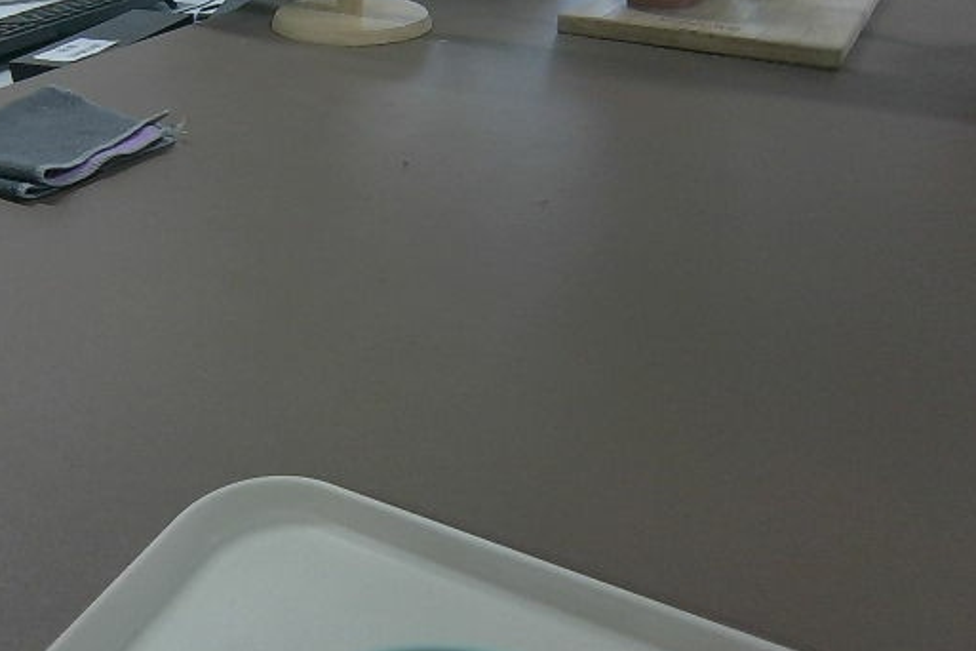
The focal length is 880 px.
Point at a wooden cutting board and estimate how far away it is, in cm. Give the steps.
Location: (813, 27)
Edges: (558, 20), (866, 20)
Size in the image = 866 − 558 = 308 px
True size ≈ 26.5 cm
Depth = focal length × true size ÷ size in the image = 880 × 26.5 ÷ 308 = 75.7 cm
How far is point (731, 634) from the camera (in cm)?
23.4
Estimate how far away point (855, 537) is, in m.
0.276
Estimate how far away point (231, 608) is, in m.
0.253
